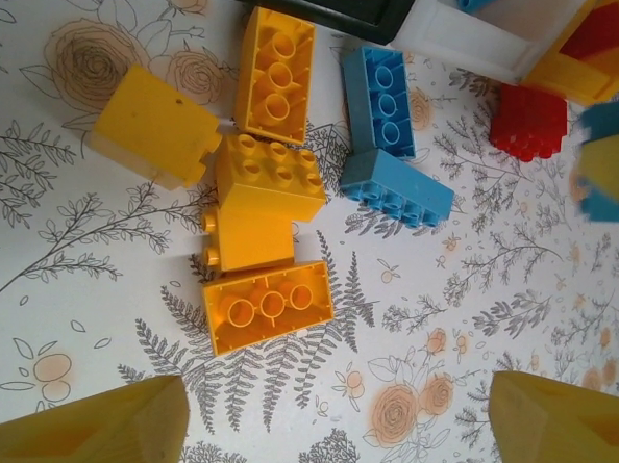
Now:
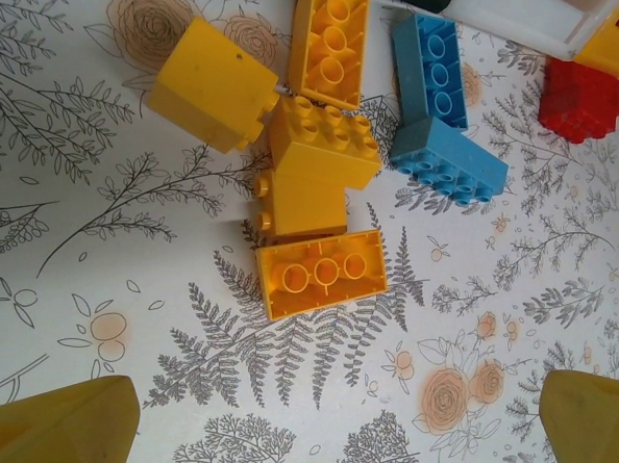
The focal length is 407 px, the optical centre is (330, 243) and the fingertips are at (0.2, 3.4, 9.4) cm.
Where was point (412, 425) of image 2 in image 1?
[362, 440]
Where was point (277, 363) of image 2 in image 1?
[227, 391]
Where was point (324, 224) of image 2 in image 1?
[271, 257]
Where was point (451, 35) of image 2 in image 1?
[399, 66]
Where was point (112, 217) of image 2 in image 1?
[54, 260]
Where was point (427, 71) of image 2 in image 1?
[375, 101]
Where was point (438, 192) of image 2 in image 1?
[388, 216]
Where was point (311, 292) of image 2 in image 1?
[258, 324]
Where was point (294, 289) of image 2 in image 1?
[240, 324]
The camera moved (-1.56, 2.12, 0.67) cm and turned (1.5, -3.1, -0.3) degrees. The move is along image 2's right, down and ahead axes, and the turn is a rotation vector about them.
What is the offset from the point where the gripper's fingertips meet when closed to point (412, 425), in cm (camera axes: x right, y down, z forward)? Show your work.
Match in image 1: (362, 440)
Lens distortion: small
With the camera's turn undone = (362, 440) rotated by (-1.5, 3.1, 0.3) degrees = (384, 455)
Shift in y = 455 - 425 = 30 px
Pixels from centre = 455 - 243 = 212 px
Depth = (focal length * move down - pixels from centre * move ahead) / shift = (407 * 2.12 - 212 * 0.67) / 30 = (862.84 - 142.04) / 30 = 720.8 / 30 = 24.0 cm
Right of the camera = (x - centre x) * depth / focal length = (412 - 330) * 24.0 / 407 = 4.8 cm
Down from the camera = (y - centre y) * depth / focal length = (425 - 243) * 24.0 / 407 = 10.7 cm
From the fingertips = (right, down, depth) - fingertips = (4.8, 10.7, 24.0) - (0.2, 3.4, 9.4) = (4.6, 7.3, 14.6) cm
Would the fingertips close on that exact spot? no
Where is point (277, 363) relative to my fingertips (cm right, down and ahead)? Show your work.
Match in image 1: (227, 391)
Lens distortion: small
With the camera's turn undone = (227, 391) rotated by (-1.5, 3.1, 0.3) degrees = (248, 401)
Shift in y = 401 - 363 = 38 px
Pixels from centre = 401 - 243 = 158 px
Depth = (focal length * move down - pixels from centre * move ahead) / shift = (407 * 2.12 - 158 * 0.67) / 38 = (862.84 - 105.86) / 38 = 756.98 / 38 = 19.9 cm
Right of the camera = (x - centre x) * depth / focal length = (277 - 330) * 19.9 / 407 = -2.6 cm
Down from the camera = (y - centre y) * depth / focal length = (363 - 243) * 19.9 / 407 = 5.9 cm
From the fingertips = (right, down, depth) - fingertips = (-2.6, 5.9, 19.9) - (0.2, 3.4, 9.4) = (-2.8, 2.5, 10.5) cm
Would the fingertips close on that exact spot? no
